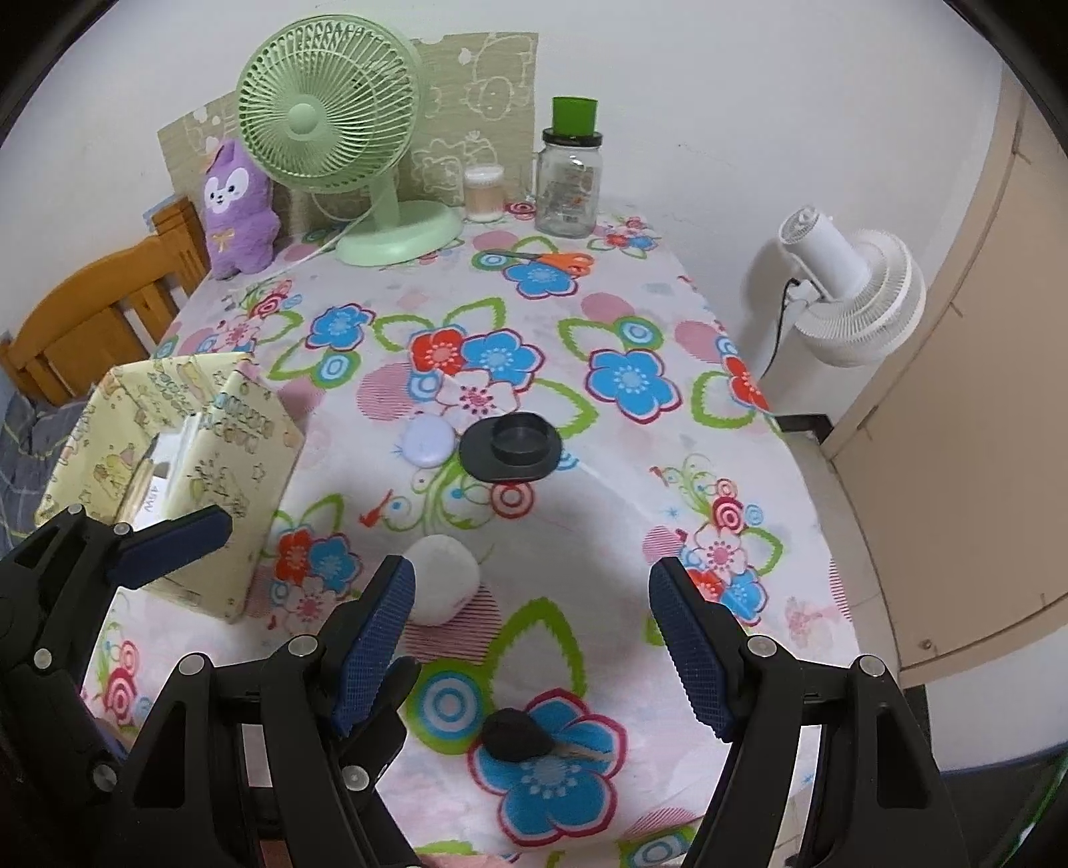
Scanning the photo bottom row first and moving up, which gets encountered later, the green lid at (574,117) or the black round lid at (511,445)?
(A) the green lid (B) the black round lid
-> (A) the green lid
Suppose each object is pasted where the other one was. Is the purple plush now to the left or right of the green lid at (574,117)?
(A) left (B) right
-> (B) right
If the camera were focused on the white round puck, would switching to the purple plush mean focusing nearer?
(A) yes (B) no
-> (B) no
If my eyes are on the green fan at (334,127) and I'm where the camera is, should I glance right or left to spot the white fan at (848,294)?
(A) left (B) right
-> (B) right
If I put my fingers on the right side of the white fan at (848,294), from the camera's view, are they between the white fan at (848,294) and the green lid at (574,117)?
(A) yes (B) no
-> (B) no
Hauling the purple plush over to the black round lid at (511,445), which side of the purple plush is the trailing side, right or left?
(A) left (B) right
-> (A) left
